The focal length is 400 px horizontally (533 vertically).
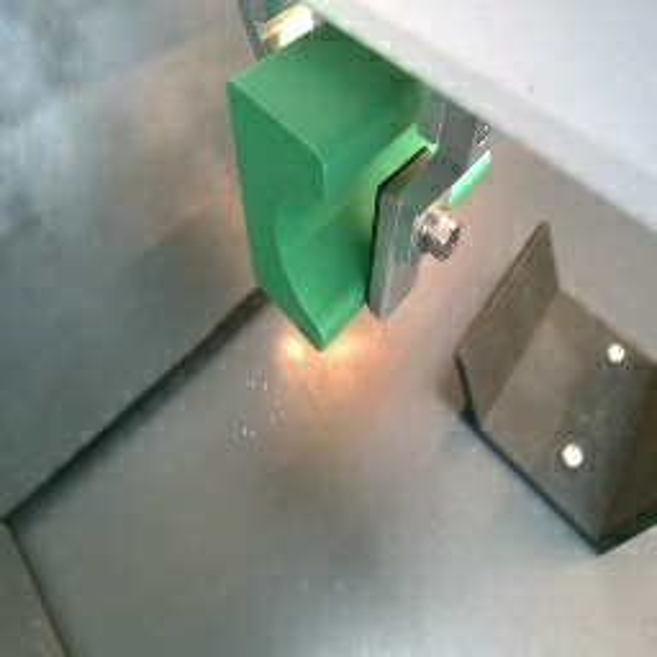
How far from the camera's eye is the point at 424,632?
0.190 metres

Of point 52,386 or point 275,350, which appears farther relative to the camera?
point 275,350

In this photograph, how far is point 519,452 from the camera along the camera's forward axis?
0.229m

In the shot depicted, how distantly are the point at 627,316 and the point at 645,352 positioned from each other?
0.031m

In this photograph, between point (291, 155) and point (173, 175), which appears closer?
point (291, 155)

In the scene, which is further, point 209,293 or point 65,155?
point 209,293

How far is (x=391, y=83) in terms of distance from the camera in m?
0.104

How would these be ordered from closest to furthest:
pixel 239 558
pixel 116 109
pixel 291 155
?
pixel 291 155, pixel 239 558, pixel 116 109

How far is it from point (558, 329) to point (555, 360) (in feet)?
0.070

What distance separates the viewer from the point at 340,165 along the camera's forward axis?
3.87 inches

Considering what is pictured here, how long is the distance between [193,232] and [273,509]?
131 mm

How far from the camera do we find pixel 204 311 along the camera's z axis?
9.71 inches

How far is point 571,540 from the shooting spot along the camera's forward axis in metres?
0.215

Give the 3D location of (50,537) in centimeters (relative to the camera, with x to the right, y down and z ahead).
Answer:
(-13.4, 7.7, 19.7)

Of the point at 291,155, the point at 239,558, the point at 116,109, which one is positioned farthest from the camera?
the point at 116,109

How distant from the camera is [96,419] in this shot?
0.213m

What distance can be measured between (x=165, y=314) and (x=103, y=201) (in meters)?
0.056

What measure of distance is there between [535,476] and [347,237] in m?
0.161

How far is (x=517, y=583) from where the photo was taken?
0.203 metres

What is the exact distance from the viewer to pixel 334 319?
140 millimetres

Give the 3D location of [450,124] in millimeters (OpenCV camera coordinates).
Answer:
(33, -40, 102)

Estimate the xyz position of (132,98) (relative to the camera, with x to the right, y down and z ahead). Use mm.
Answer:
(-107, -99, 226)

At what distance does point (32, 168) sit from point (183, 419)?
12.3 cm
